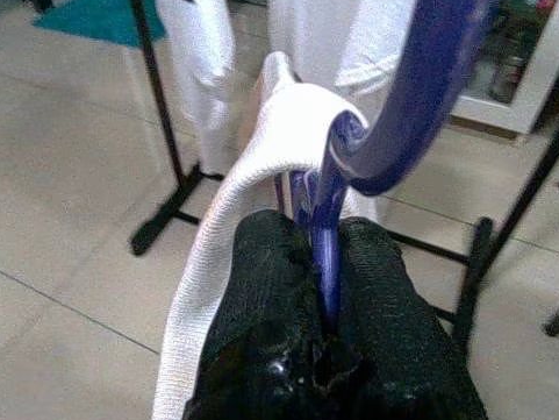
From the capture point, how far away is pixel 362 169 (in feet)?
0.199

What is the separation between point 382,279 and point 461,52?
3.3 centimetres

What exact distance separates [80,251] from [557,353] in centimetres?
93.0

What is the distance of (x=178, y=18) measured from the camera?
20.41 inches

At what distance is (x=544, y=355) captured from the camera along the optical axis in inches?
33.41

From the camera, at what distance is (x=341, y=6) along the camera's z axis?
518 mm

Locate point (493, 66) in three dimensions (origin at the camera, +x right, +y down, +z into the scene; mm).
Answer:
(500, -335, 1085)

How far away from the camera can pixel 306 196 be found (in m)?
0.098

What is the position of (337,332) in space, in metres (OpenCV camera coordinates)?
(0.008, 0.018, 0.069)

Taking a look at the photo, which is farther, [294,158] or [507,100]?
[507,100]

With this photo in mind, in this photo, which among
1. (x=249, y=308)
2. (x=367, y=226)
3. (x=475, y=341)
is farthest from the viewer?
(x=475, y=341)

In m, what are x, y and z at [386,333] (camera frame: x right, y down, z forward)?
(0.014, 0.016, 0.062)

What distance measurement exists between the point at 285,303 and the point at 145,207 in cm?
102.1

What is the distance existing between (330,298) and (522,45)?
1126 millimetres

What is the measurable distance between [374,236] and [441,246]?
94.5 cm

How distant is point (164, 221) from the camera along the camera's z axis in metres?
0.993

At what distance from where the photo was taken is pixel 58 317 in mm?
887

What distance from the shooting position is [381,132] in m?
0.060

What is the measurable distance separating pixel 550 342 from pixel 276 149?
3.045ft

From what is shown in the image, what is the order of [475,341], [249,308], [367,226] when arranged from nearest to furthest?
[249,308], [367,226], [475,341]

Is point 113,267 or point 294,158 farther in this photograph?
point 113,267

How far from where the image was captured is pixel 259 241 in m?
0.077

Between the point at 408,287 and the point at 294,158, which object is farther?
the point at 294,158
